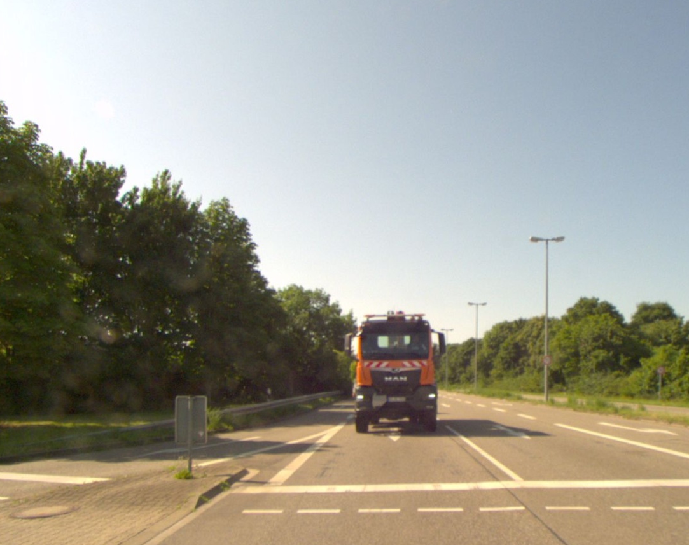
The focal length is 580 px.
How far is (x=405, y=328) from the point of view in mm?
16934

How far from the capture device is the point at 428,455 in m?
11.9

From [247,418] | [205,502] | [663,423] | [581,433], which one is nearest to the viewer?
[205,502]

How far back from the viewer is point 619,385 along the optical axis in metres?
52.5

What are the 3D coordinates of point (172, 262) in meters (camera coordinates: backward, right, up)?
(-30.69, -8.51, 0.32)

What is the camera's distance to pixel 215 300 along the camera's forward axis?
2992 cm

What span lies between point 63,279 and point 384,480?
13.6 metres

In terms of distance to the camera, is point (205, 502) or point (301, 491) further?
point (301, 491)

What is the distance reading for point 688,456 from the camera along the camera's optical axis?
10643mm

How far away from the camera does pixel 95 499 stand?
812 centimetres

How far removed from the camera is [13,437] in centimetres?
1635

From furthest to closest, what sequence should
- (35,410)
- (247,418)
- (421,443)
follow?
(35,410) > (247,418) > (421,443)

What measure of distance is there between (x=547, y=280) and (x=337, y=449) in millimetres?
25548

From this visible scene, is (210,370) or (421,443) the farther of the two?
(210,370)

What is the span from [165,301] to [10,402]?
332 inches

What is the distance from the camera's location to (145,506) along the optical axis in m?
7.50

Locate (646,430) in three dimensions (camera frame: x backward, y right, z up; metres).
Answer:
(-15.93, 9.00, -4.58)

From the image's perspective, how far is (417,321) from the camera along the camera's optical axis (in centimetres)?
1694

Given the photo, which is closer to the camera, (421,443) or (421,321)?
(421,443)

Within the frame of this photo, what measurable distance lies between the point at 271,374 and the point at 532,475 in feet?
110

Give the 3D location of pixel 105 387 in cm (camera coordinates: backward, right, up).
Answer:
(-3058, -1222, -605)

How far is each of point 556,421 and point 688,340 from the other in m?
58.1

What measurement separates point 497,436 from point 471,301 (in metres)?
50.4
